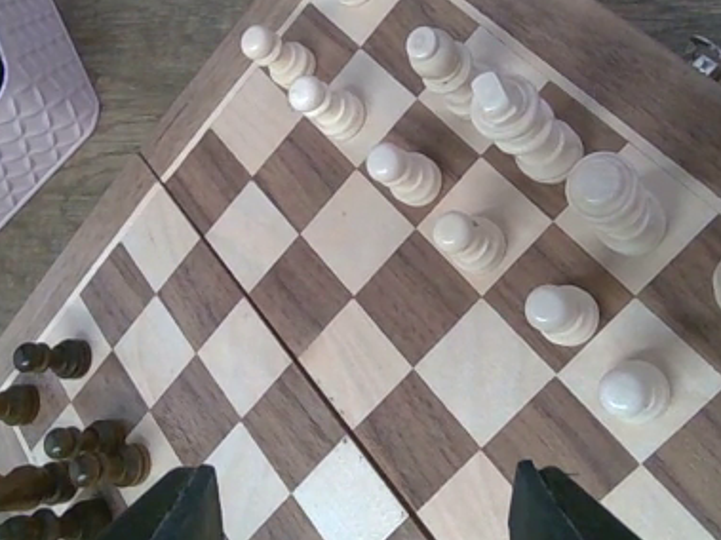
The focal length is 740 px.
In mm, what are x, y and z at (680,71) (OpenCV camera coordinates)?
(87, -54, 200)

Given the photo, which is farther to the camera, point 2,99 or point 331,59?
point 2,99

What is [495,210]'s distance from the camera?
0.722 ft

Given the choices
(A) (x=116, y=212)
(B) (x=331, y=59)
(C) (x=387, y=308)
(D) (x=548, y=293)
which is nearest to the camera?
(D) (x=548, y=293)

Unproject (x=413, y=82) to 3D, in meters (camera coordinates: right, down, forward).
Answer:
(0.017, -0.061, 0.239)

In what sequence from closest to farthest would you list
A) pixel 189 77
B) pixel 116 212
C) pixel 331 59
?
pixel 331 59 → pixel 116 212 → pixel 189 77

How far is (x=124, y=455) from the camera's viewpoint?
268 millimetres

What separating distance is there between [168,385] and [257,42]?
0.125 meters

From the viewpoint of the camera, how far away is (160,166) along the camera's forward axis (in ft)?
0.942

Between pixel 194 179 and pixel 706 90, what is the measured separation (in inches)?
6.91

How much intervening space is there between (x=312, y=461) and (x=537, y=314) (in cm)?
9.4

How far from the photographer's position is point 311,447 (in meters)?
0.238

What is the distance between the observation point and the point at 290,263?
25.1cm

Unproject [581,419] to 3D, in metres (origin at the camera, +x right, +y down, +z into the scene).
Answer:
(0.059, 0.040, 0.200)

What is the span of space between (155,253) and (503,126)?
0.159 meters

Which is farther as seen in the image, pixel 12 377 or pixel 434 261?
pixel 12 377

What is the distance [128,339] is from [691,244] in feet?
0.654

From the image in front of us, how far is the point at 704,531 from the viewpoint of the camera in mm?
182

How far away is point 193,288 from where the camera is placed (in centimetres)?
27.0

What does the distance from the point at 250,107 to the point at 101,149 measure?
0.358ft

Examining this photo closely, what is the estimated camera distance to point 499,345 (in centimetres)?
21.3

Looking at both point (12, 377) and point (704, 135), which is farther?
point (12, 377)

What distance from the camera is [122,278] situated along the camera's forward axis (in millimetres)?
288
